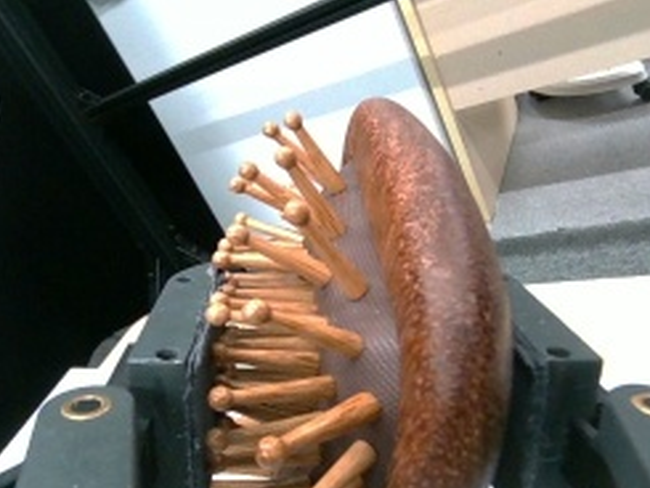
the point at (173, 123) depth	161 cm
the point at (425, 301) depth	7 cm
the point at (423, 86) depth	131 cm
the point at (630, 144) depth	151 cm
the point at (78, 80) depth	131 cm
the point at (521, 115) depth	188 cm
estimated 3D distance, the point at (423, 86) to the point at (521, 115)	70 cm
